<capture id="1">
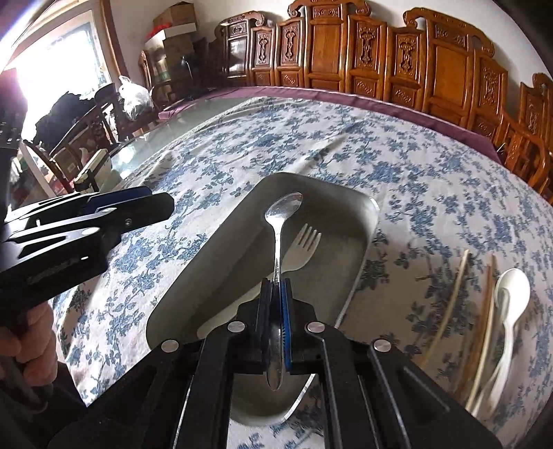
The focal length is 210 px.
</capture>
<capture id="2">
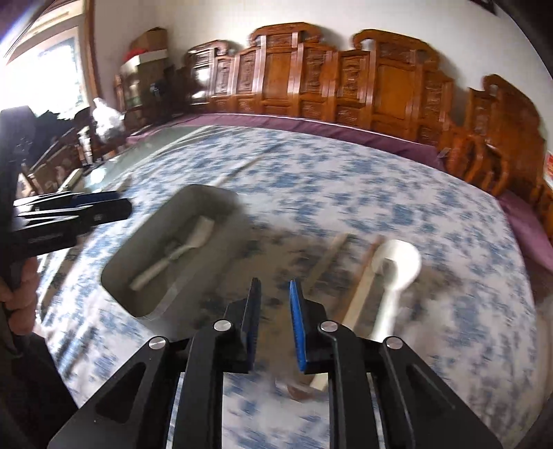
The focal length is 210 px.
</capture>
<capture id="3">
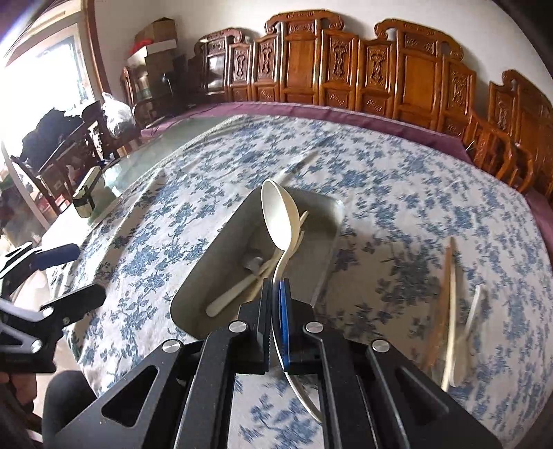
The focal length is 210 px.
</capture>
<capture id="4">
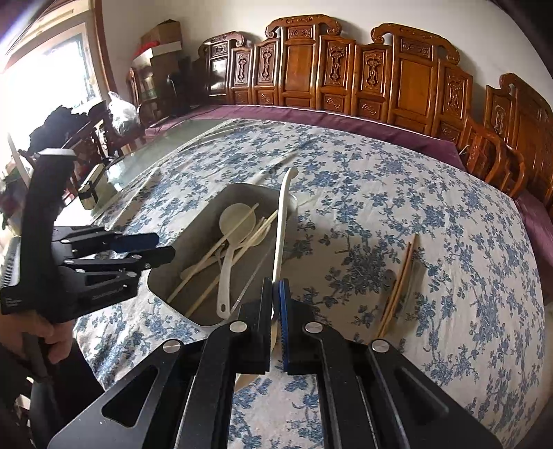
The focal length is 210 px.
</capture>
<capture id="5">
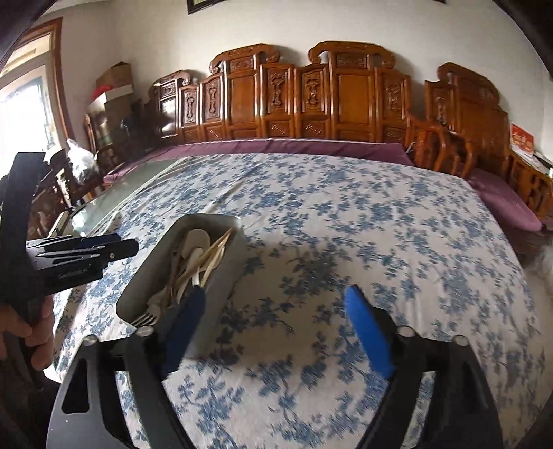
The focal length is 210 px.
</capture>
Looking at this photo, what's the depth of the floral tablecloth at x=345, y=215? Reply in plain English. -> 38.5 cm or so.
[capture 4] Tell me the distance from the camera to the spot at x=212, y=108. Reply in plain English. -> 139.5 cm from the camera.
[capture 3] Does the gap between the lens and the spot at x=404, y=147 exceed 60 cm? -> no
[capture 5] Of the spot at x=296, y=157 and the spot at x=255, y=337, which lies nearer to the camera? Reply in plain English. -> Closer: the spot at x=255, y=337
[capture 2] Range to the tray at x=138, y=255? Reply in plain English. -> The depth is 25.1 cm.
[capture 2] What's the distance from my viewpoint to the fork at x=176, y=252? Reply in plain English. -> Somewhere near 27.4 cm.
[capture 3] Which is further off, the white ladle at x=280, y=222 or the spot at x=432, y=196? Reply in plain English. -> The spot at x=432, y=196, I'd say.
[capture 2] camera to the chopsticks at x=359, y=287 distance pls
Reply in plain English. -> Estimated at 23.3 cm.
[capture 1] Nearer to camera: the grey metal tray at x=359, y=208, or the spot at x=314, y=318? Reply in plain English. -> Pretty sure it's the spot at x=314, y=318.
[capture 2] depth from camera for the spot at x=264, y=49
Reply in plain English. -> The spot at x=264, y=49 sits about 101.1 cm away.
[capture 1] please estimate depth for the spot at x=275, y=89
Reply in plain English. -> It's roughly 107.7 cm from the lens.
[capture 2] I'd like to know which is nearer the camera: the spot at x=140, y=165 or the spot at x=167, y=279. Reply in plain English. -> Pretty sure it's the spot at x=167, y=279.
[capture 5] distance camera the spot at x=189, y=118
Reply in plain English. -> 137.1 cm from the camera.
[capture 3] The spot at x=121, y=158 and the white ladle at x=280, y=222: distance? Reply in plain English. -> approx 79.6 cm
